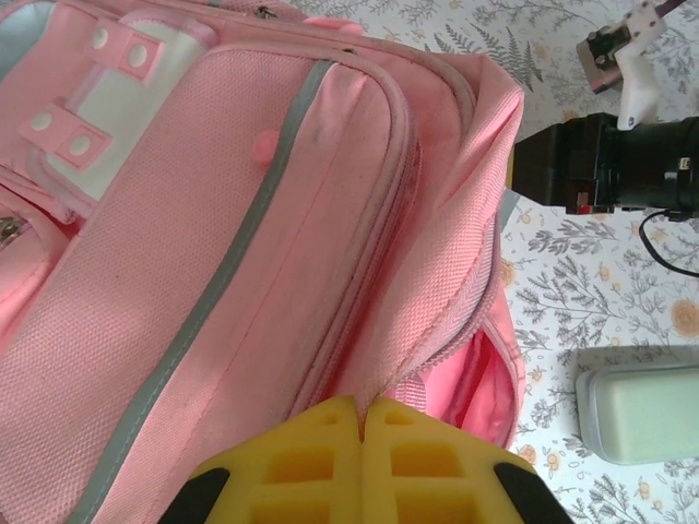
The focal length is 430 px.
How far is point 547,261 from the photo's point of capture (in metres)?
0.41

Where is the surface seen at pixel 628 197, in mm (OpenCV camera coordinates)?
(185, -44, 283)

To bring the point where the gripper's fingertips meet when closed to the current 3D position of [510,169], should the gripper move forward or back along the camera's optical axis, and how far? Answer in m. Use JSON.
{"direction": "forward", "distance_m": 0.249}

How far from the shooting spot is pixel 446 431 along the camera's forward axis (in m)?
0.07

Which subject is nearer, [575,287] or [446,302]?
[446,302]

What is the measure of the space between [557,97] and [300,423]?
484mm

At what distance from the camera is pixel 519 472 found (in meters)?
0.06

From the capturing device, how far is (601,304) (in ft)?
1.36

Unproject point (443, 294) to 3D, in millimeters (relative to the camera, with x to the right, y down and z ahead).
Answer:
(20, 7, 94)

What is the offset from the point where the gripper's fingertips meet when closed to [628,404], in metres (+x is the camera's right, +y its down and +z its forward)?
(0.227, 0.083, 0.256)

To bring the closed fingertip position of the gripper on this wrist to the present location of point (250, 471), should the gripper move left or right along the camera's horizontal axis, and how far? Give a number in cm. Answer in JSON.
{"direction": "left", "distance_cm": 1.7}

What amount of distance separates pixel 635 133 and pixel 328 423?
0.979ft

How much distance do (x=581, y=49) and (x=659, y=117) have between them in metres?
0.27

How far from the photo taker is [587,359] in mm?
399

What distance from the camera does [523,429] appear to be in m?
0.37

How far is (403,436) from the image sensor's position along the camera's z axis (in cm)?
7.3

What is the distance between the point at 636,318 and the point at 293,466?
45.7 centimetres

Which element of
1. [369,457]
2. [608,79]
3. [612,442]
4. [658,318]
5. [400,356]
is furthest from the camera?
[658,318]

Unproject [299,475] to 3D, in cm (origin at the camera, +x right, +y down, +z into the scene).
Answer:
(-0.9, 3.7, 7.3)

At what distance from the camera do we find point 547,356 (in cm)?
39.0

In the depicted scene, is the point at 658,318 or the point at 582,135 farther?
the point at 658,318

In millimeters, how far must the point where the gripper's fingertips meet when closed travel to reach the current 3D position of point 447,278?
36

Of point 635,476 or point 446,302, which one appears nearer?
point 446,302

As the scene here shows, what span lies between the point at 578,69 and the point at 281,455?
0.54 meters

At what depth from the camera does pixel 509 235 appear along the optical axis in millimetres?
404

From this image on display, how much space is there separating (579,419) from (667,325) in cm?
14.9

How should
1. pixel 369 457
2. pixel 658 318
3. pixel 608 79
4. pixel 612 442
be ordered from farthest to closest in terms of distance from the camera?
pixel 658 318 → pixel 612 442 → pixel 608 79 → pixel 369 457
